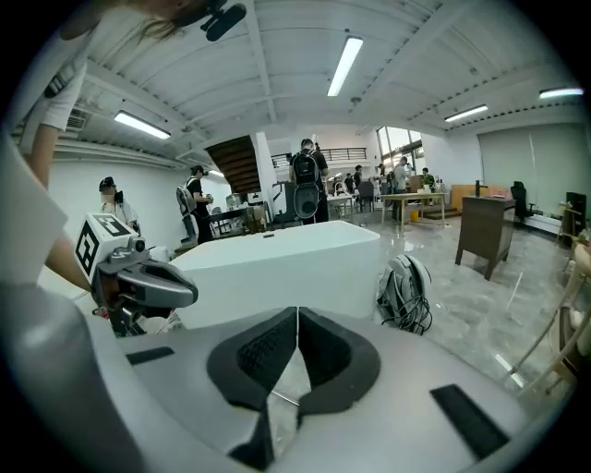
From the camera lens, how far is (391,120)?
2544mm

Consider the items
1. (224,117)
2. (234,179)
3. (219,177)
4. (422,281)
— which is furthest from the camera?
(219,177)

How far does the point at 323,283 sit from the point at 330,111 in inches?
143.82

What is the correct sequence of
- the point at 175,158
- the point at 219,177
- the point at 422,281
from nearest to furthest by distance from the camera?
the point at 422,281 < the point at 175,158 < the point at 219,177

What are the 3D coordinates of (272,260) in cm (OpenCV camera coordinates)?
(-11.9, 11.4, 68.5)

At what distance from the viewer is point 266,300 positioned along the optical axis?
2.441 feet

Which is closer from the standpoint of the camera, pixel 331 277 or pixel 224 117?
pixel 331 277

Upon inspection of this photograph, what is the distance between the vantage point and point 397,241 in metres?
1.986

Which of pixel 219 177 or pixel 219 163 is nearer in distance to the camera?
pixel 219 163

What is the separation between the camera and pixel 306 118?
2631 mm

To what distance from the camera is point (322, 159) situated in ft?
5.490

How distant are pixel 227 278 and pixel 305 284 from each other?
0.422 metres

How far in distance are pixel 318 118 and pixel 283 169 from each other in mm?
1684

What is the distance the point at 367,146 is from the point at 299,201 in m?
3.866

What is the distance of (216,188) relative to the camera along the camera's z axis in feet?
14.799

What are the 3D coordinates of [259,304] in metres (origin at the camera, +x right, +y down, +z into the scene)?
(-0.218, 0.389, 0.749)

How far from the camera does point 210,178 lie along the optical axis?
4268mm

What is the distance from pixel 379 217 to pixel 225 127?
4328 mm

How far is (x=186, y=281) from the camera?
0.145 metres

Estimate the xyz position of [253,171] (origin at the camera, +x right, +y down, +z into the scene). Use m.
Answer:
(-1.299, -1.987, 3.872)

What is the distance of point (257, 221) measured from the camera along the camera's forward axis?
3262 mm

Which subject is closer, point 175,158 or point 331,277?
point 331,277

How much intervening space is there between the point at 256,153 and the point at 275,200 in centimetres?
128.8
